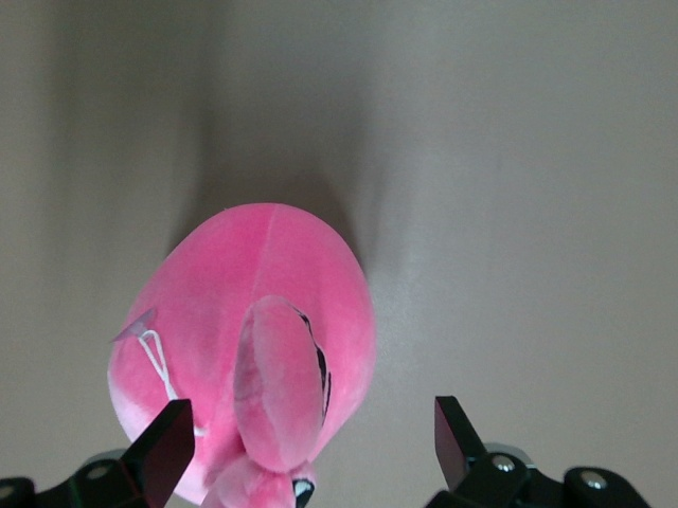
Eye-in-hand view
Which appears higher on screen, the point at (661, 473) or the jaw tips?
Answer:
the jaw tips
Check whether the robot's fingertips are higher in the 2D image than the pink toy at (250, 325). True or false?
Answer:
false
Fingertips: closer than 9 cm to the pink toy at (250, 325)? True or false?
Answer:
true
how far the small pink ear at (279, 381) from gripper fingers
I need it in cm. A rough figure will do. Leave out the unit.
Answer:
4
